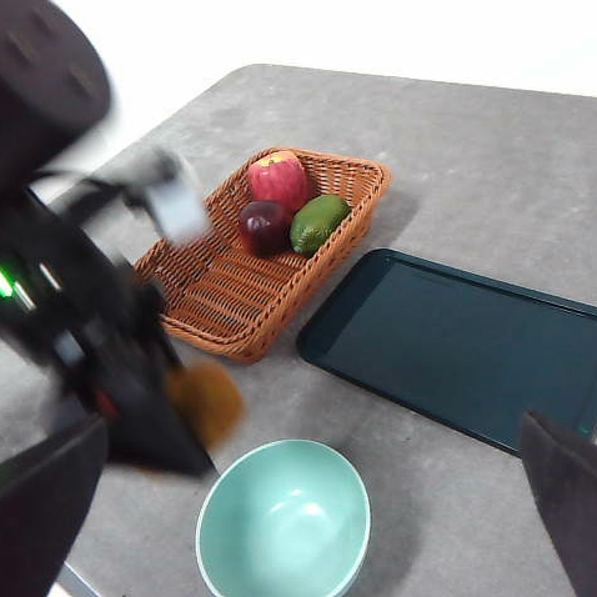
The dark flat plate at (465, 347) remains still. In the picture, must the bowl at (284, 523) travel down or up to get to it?
a. up
b. down
a

what's the camera-frame offset from the dark flat plate at (465, 347) to the golden fruit at (206, 405) (left/right, up/down, forward/back)?
a. 7.6 inches to the left, then 0.5 inches down, then 8.1 inches back
b. 7.6 inches to the right, then 0.5 inches down, then 8.1 inches back
a

In this frame, does nudging the gripper right put more distance between it and the bowl at (284, 523)?
a. Yes
b. No
a

If we drive the gripper forward 20 inches, do the fingertips stop short of the point where they'd be even with the bowl at (284, 523)?
a. No
b. Yes
a

